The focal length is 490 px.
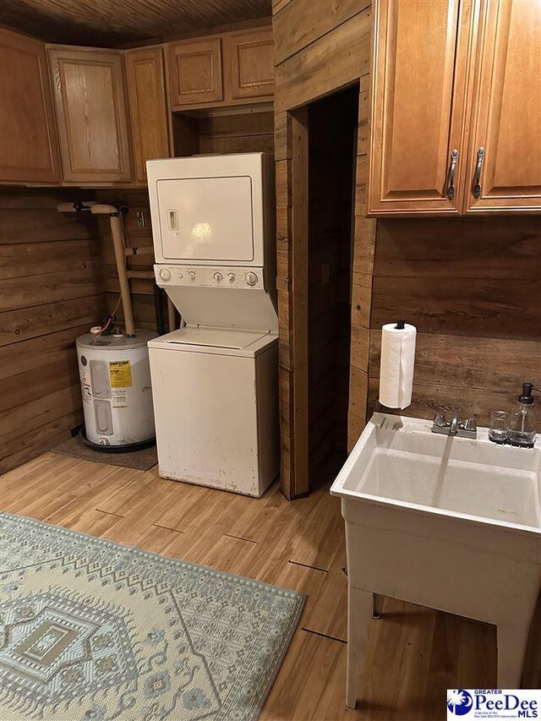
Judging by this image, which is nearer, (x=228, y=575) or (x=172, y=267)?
(x=228, y=575)

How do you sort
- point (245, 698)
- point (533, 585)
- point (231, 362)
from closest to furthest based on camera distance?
point (533, 585) < point (245, 698) < point (231, 362)

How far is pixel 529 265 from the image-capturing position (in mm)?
1532

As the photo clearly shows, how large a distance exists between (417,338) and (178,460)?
162 centimetres

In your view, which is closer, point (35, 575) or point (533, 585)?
point (533, 585)

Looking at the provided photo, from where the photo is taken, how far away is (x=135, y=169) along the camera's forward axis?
9.53 feet

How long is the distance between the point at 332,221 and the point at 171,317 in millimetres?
1227

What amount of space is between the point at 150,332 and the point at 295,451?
4.59 ft

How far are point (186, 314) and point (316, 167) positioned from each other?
3.59ft

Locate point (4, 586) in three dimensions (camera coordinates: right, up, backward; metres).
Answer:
(-1.10, -0.93, -2.04)

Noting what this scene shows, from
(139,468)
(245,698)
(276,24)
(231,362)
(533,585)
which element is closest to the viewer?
(533,585)

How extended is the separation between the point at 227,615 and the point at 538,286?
1.60 m

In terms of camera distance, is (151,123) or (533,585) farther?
(151,123)

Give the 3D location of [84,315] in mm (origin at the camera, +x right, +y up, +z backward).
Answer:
(-1300, 314, -3459)

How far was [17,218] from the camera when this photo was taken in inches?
115

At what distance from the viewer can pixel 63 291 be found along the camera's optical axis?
129 inches

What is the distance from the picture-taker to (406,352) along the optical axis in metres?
1.56

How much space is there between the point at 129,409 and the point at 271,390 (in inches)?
40.1

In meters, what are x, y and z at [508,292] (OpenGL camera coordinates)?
(0.76, 0.22, -1.58)

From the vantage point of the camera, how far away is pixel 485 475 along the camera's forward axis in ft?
5.06

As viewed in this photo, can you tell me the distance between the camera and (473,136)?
126 centimetres

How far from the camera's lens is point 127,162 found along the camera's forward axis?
2883mm

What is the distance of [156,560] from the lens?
2178 millimetres
